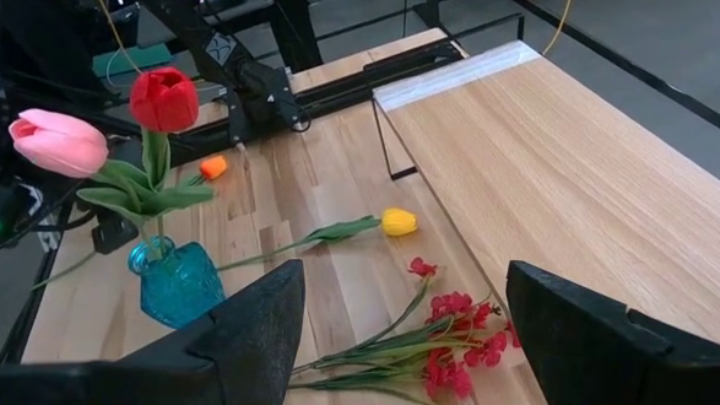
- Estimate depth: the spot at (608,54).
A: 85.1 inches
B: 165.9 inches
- A: 85.1 inches
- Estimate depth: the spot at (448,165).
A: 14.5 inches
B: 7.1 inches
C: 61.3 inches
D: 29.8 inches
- A: 14.5 inches
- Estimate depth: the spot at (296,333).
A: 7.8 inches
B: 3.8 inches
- B: 3.8 inches
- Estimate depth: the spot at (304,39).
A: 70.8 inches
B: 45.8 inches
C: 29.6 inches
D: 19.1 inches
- B: 45.8 inches
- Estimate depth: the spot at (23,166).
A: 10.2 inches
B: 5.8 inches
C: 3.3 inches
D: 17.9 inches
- D: 17.9 inches
